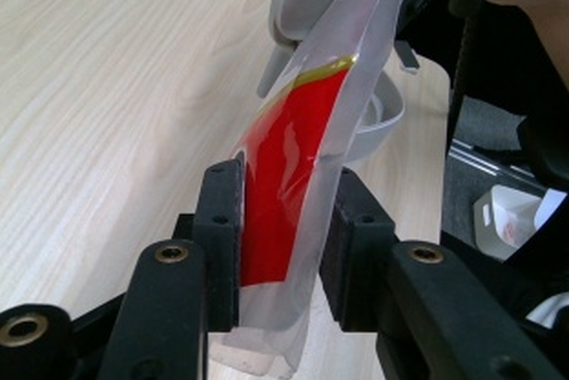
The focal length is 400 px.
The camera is 27.4 cm above the table.
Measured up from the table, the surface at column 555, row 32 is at 12.9 cm.
